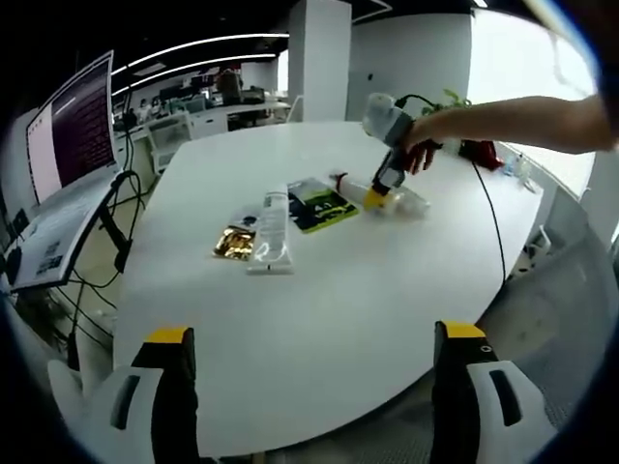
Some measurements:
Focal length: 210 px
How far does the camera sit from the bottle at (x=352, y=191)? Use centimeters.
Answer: ~39.6 cm
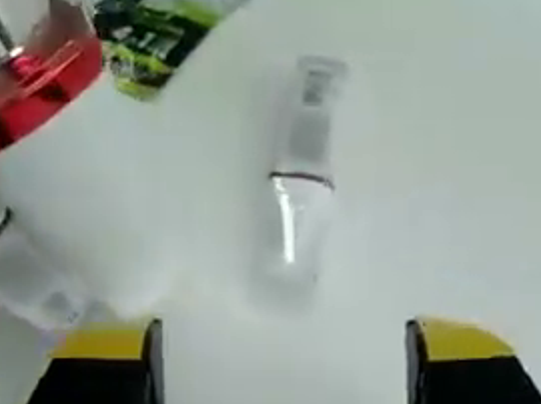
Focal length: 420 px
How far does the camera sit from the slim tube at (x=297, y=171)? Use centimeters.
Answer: ~18.0 cm
